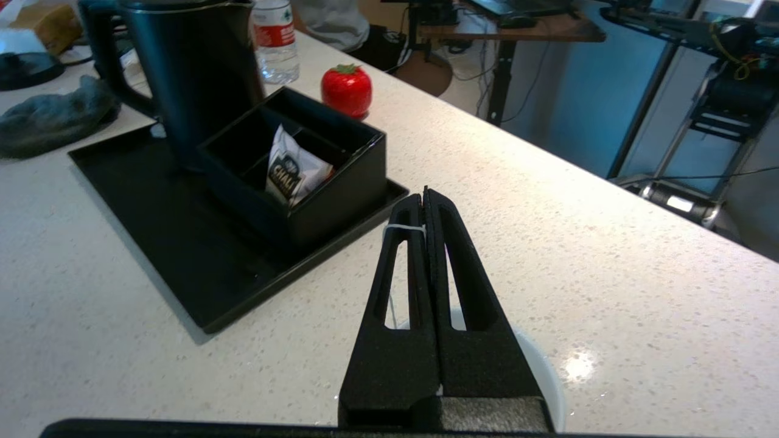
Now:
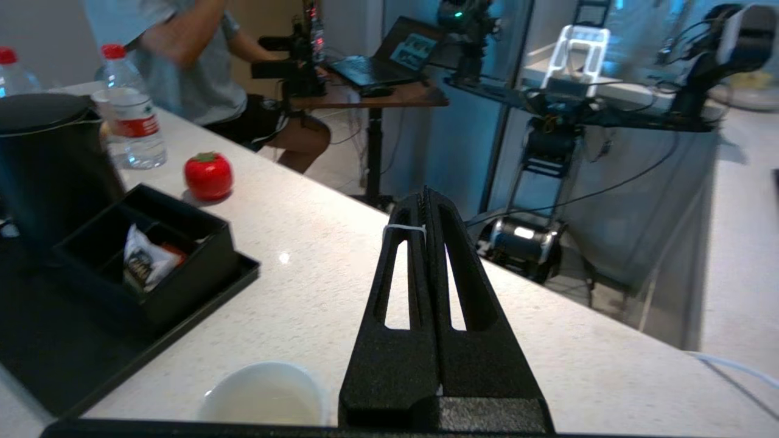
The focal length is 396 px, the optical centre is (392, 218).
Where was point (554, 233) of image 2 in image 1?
[718, 209]
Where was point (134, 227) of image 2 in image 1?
[280, 130]
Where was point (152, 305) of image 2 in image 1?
[297, 220]
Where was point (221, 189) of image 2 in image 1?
[359, 107]
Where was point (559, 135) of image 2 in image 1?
[757, 84]
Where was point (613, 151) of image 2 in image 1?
out of view
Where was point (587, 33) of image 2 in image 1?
out of view
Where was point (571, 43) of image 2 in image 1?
out of view
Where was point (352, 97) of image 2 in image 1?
[488, 27]
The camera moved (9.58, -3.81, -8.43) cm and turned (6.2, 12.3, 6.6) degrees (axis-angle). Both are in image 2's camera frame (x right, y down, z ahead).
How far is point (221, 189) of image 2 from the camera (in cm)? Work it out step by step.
In image 1: (359, 107)
Lens distortion: small
Without the rotation = (359, 107) rotated by (-6.2, -12.3, -6.6) degrees = (262, 158)
Disparity in x = 262 - 221 = 41 px
Pixels from centre = 262 - 392 = -130 px
Depth = (focal length * move right - pixels from centre * move ahead) / disparity = (396 * 9.58 - (-130) * (-8.43)) / 41 = (3793.68 - 1095.9) / 41 = 2697.78 / 41 = 65.8 cm
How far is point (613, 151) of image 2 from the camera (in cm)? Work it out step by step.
In image 1: out of view, so can't triangulate
Depth: about 135.1 cm
